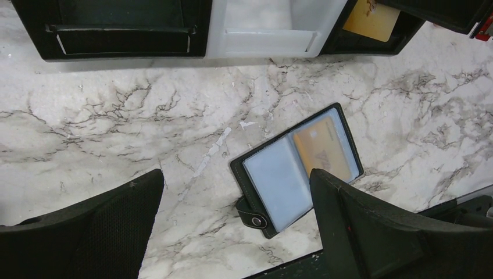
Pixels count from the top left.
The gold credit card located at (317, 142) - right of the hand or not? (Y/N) Y
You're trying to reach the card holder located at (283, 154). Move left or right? right
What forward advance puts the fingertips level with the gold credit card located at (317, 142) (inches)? roughly 4.3 inches
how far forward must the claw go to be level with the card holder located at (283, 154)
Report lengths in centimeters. roughly 9.1 centimeters
